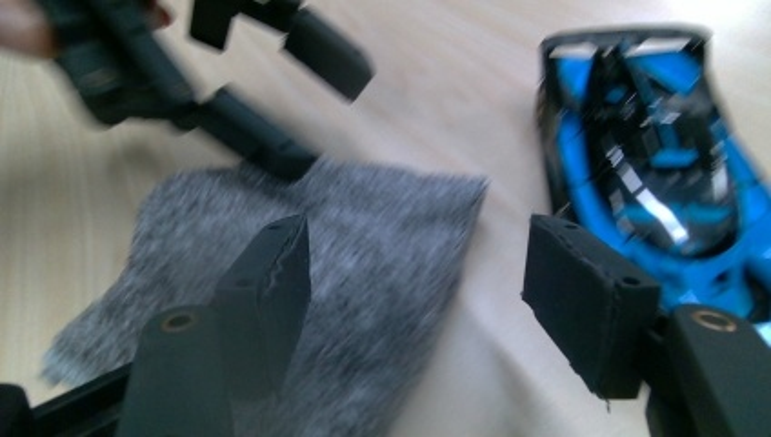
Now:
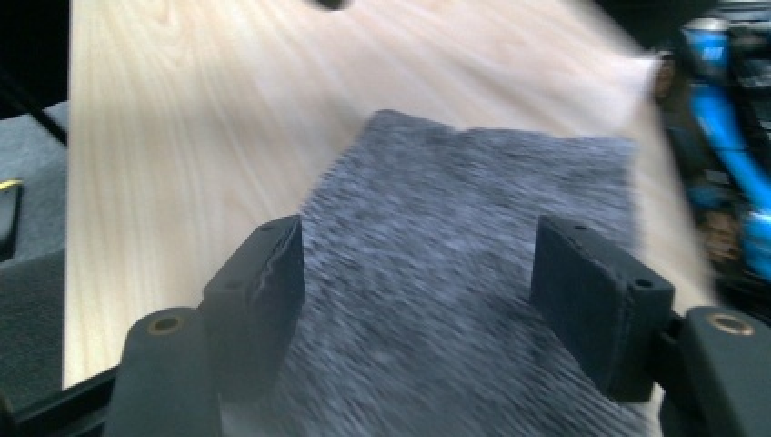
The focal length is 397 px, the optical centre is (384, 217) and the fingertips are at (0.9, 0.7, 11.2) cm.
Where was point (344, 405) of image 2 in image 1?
out of view
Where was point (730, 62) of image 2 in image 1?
[588, 93]
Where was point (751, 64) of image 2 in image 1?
[612, 94]
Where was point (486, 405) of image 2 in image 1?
out of view
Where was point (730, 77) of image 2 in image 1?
[587, 108]
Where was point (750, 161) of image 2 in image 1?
[595, 197]
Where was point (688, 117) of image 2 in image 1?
[552, 149]
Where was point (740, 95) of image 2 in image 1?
[593, 128]
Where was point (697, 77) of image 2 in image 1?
[562, 107]
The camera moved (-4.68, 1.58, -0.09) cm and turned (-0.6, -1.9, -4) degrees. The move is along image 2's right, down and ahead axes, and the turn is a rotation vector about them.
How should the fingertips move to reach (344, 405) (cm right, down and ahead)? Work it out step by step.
Match in image 1: out of view, so can't triangulate
Estimated depth ~ 10.0 cm
Right of the camera = (x - centre x) * depth / focal length = (344 - 384) * 10.0 / 397 = -1.0 cm
Down from the camera = (y - centre y) * depth / focal length = (405 - 217) * 10.0 / 397 = 4.7 cm
Offset = (right, down, depth) - fingertips = (-1.0, 4.7, 10.0) - (0.9, 0.7, 11.2) = (-1.9, 4.0, -1.2) cm
Between the fingers? no
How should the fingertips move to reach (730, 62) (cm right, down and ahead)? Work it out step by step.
Match in image 1: (588, 93)
Lens distortion: small
Corrected for the turn = (588, 93) rotated by (0.6, 1.9, 4) degrees = (614, 101)
Disparity in x = 614 - 730 = -116 px
Pixels from centre = 614 - 384 = 230 px
Depth = (focal length * move right - pixels from centre * move ahead) / disparity = (397 * (-4.68) - 230 * (-0.09)) / (-116) = (-1857.96 - (-20.7)) / (-116) = -1837.26 / (-116) = 15.8 cm
Right of the camera ~ 13.9 cm
Down from the camera ~ -6.3 cm
Offset = (right, down, depth) - fingertips = (13.9, -6.3, 15.8) - (0.9, 0.7, 11.2) = (13.0, -7.0, 4.6) cm
Between the fingers? no
